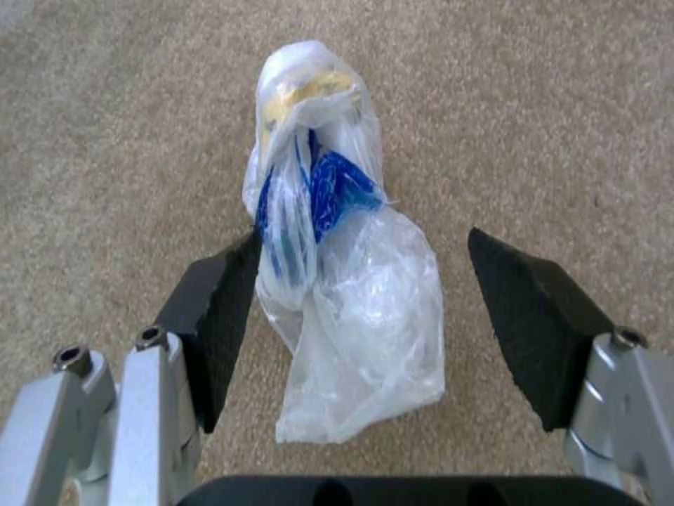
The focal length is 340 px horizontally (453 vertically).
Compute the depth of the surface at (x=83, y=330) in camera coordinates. The surface at (x=83, y=330) appears at a camera distance of 19 centimeters.
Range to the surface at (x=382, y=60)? The distance between the lens and the surface at (x=382, y=60) is 23 centimeters.
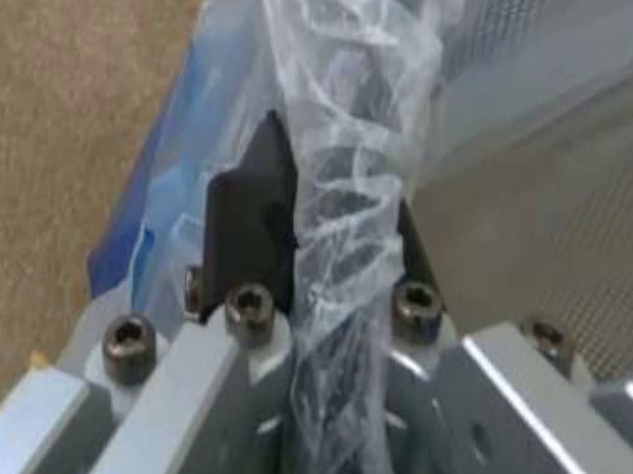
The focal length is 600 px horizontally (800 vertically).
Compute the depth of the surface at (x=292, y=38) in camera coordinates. The surface at (x=292, y=38) appears at a camera distance of 12 centimeters.
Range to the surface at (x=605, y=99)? The distance between the lens and the surface at (x=605, y=99) is 20 centimeters.
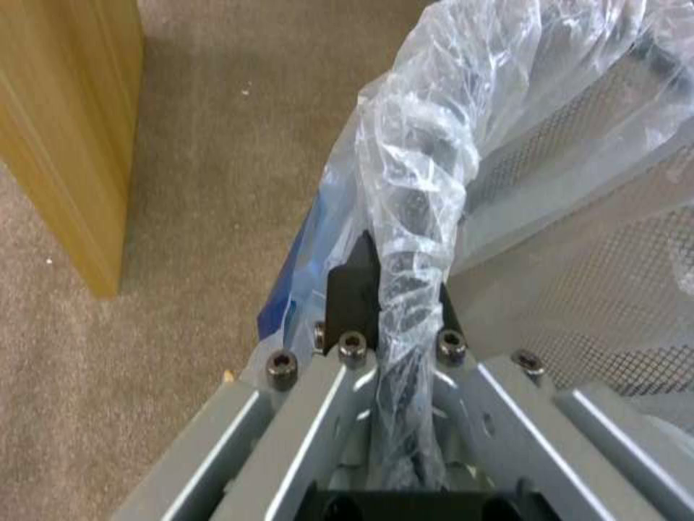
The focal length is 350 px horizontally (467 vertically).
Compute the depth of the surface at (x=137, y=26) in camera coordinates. The surface at (x=137, y=26) appears at a camera distance of 55 centimeters.
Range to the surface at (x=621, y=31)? The distance between the lens and the surface at (x=621, y=31) is 14 centimeters.
